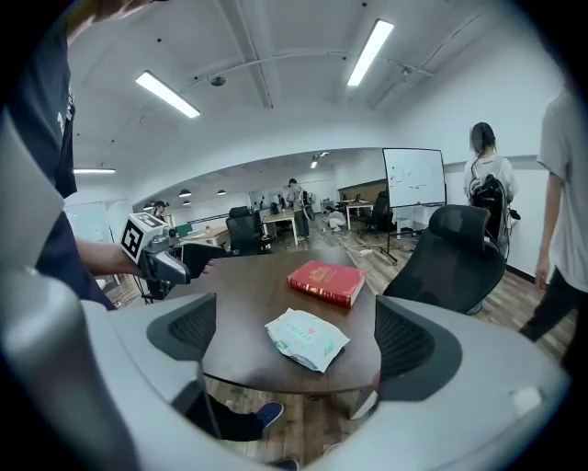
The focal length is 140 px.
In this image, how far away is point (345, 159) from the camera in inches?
180.31

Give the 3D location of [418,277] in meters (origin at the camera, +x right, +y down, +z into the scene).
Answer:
(0.634, 0.239, 0.541)

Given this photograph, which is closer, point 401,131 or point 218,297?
point 218,297

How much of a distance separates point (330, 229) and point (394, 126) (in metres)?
3.499

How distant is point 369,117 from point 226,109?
3544mm

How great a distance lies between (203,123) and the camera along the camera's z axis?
2629 mm

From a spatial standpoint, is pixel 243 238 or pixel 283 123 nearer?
pixel 243 238

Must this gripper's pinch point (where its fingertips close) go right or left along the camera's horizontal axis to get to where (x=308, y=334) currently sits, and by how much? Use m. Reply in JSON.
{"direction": "right", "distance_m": 0.044}

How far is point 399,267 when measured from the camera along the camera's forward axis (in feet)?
5.774

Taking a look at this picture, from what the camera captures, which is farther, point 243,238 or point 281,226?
point 281,226

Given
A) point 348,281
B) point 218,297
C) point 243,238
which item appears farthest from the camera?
point 243,238

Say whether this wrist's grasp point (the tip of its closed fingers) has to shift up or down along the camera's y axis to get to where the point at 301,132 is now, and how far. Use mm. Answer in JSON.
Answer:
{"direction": "up", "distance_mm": 2256}

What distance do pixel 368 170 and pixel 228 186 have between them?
5054mm

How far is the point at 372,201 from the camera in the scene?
14.127 feet

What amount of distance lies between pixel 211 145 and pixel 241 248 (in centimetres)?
269.8

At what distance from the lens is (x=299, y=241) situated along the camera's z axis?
3.847m

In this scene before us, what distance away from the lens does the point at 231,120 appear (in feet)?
8.741

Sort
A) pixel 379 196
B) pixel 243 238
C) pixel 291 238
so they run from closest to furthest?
1. pixel 243 238
2. pixel 379 196
3. pixel 291 238

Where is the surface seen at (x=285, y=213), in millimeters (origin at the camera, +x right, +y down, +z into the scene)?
(-230, -463, 3903)

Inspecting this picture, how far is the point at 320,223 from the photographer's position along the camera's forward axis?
5257 mm

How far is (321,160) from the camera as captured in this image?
15.820ft

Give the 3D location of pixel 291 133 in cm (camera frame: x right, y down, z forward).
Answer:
(-3.7, -218.2, 277.4)

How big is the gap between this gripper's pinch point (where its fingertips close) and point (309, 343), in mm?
267

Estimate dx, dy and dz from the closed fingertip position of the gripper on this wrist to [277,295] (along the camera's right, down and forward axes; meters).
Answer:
(-0.059, 0.212, 0.420)

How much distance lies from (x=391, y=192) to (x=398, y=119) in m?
2.221

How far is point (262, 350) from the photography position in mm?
296

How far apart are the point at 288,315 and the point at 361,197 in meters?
5.412
